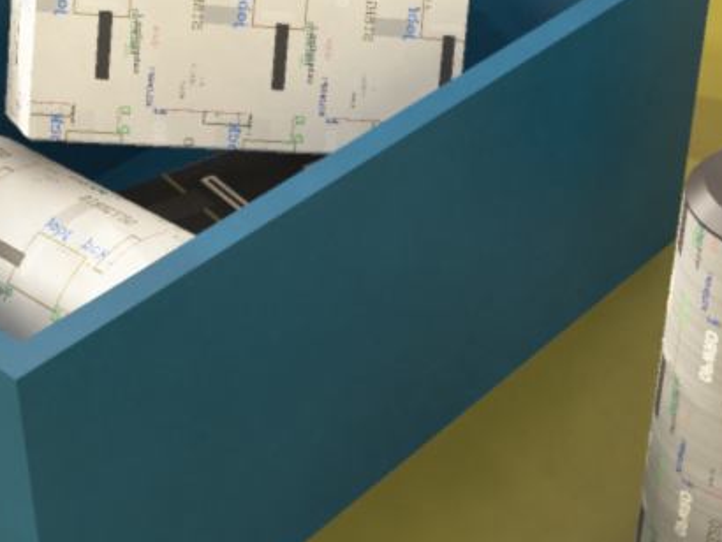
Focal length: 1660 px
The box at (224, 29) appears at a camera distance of 0.506m.
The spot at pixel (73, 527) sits 0.398m from the camera.
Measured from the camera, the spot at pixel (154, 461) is 0.413m away.
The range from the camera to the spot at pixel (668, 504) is 0.444m.
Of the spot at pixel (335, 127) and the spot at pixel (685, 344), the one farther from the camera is the spot at pixel (335, 127).
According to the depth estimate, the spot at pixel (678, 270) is 0.413m from the camera.
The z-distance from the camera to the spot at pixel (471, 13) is 0.620m.
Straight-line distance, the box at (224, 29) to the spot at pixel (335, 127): 0.048m.
